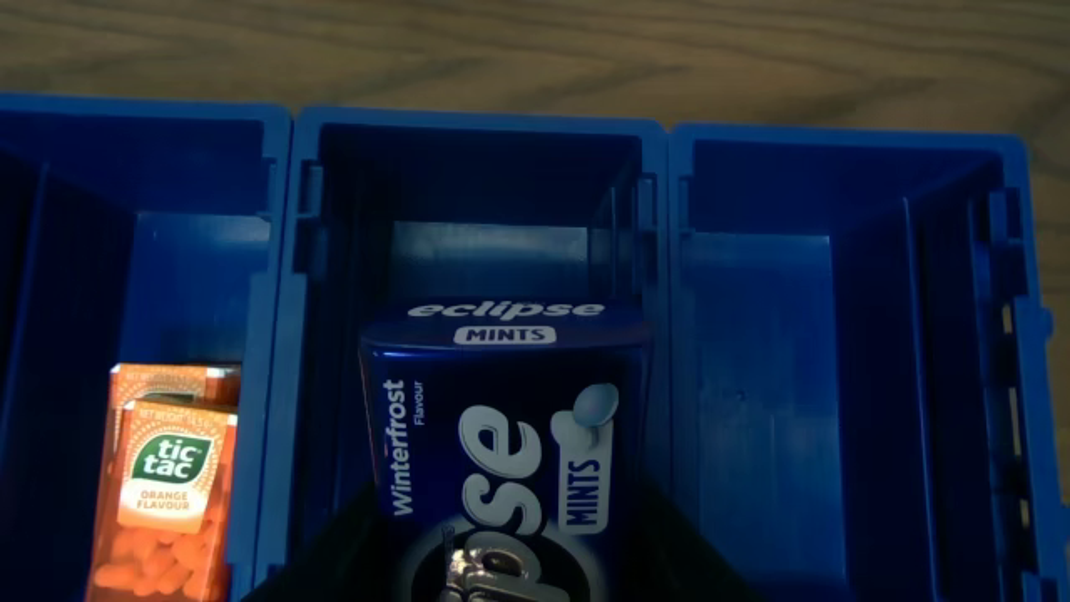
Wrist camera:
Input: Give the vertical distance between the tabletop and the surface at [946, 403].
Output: ~2.5 inches
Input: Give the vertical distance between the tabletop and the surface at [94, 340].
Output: ~1.2 inches
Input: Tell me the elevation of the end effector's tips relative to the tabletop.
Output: ~4.7 inches
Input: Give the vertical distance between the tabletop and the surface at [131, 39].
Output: ~0.0 inches
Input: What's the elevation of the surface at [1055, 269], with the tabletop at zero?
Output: ~0.0 inches
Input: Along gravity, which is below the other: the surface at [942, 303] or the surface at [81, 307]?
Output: The surface at [81, 307]
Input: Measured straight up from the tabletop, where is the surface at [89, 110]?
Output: ~3.2 inches
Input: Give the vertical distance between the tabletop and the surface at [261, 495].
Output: ~3.5 inches
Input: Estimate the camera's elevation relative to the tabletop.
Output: ~8.8 inches
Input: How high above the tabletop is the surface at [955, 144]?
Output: ~3.3 inches
